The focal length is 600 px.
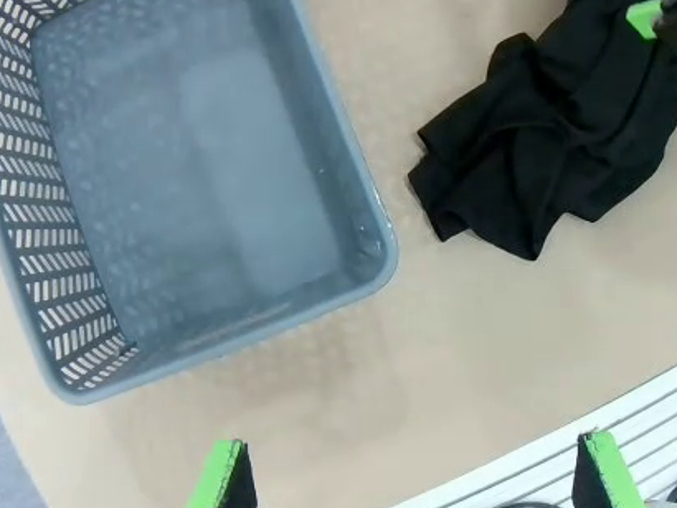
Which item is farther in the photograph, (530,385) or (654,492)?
(654,492)

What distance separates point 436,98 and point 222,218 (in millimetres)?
187

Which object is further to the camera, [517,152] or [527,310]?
[527,310]

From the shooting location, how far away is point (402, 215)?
449 mm

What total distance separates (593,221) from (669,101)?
4.57 inches

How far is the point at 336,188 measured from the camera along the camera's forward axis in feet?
1.438

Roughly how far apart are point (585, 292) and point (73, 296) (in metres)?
0.389

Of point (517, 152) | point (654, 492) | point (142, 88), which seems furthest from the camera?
point (654, 492)

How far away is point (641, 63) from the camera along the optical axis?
383 millimetres

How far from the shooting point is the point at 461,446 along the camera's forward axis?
1.494ft

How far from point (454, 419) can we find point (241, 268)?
203 mm

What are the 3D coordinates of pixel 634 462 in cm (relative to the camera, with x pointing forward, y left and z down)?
(60.7, -34.0, 24.5)

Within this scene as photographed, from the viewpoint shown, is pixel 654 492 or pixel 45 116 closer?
pixel 45 116

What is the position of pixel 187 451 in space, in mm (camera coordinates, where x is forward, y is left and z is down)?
(453, 123, 157)

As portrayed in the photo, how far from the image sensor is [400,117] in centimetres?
44.6

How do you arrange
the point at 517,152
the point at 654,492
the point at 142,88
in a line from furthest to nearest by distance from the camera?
the point at 654,492 > the point at 142,88 > the point at 517,152

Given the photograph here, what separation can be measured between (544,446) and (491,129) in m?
0.372

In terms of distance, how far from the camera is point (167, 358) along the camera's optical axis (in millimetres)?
346

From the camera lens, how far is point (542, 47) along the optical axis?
397 mm

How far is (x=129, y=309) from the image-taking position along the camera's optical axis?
1.457 feet

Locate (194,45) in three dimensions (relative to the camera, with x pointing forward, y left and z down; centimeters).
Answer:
(43.8, 11.4, -16.1)

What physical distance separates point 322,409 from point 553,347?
0.190m

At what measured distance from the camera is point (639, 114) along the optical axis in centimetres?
39.1
